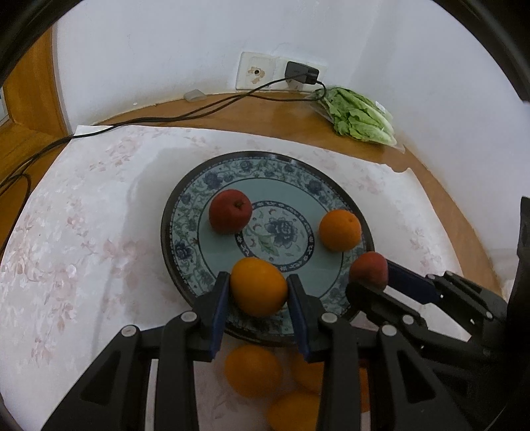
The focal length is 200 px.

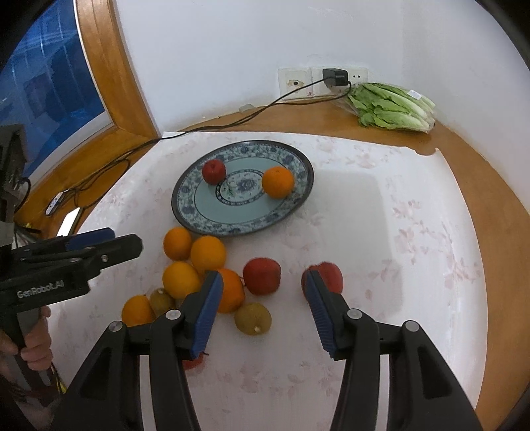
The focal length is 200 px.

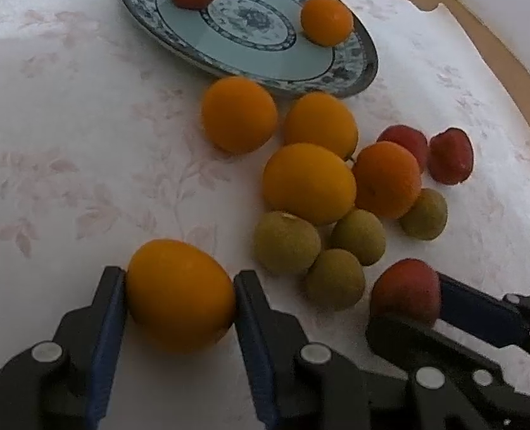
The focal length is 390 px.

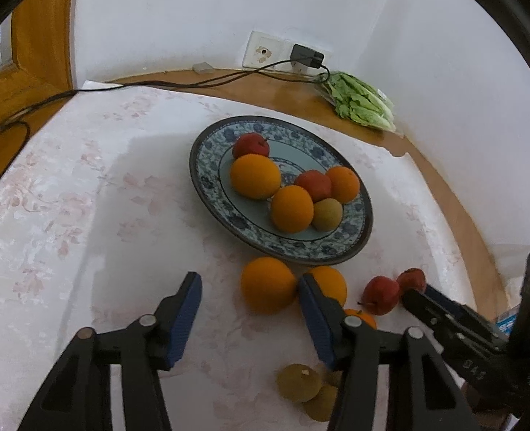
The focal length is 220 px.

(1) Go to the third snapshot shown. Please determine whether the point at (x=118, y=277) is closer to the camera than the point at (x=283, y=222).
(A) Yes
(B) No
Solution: (A)
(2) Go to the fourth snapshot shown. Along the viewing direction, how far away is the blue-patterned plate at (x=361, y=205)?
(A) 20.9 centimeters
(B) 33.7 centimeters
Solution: (A)
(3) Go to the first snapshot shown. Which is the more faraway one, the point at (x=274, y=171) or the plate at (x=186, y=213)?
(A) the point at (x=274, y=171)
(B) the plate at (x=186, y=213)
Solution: (A)
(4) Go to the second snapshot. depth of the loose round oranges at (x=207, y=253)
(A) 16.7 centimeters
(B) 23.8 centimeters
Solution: (A)
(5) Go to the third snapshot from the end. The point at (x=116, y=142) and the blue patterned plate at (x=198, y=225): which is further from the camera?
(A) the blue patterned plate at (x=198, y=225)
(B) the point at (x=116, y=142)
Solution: (B)
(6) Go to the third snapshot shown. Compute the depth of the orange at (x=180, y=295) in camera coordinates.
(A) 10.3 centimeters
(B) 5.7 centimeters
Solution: (A)
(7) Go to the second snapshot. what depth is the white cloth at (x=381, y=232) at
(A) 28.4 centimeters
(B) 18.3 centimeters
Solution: (B)
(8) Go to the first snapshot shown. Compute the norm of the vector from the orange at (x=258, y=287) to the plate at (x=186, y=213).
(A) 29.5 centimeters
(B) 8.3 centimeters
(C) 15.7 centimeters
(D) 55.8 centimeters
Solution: (B)
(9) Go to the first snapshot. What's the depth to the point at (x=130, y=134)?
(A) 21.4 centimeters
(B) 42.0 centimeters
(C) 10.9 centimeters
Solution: (A)
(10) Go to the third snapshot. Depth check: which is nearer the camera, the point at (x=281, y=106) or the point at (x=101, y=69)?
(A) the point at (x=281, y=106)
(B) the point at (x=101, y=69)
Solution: (B)
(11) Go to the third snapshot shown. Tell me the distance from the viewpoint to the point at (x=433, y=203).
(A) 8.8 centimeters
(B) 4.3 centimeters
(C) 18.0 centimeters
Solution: (C)
